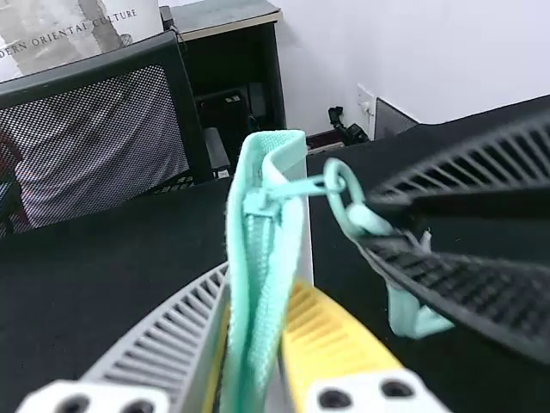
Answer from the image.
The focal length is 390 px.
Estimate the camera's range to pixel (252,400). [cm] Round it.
~10 cm
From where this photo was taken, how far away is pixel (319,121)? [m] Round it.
~2.05 m
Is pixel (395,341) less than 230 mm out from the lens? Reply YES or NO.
NO
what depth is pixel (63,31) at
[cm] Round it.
~88 cm
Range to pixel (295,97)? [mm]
~2001 mm
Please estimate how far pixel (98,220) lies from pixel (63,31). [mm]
~604 mm
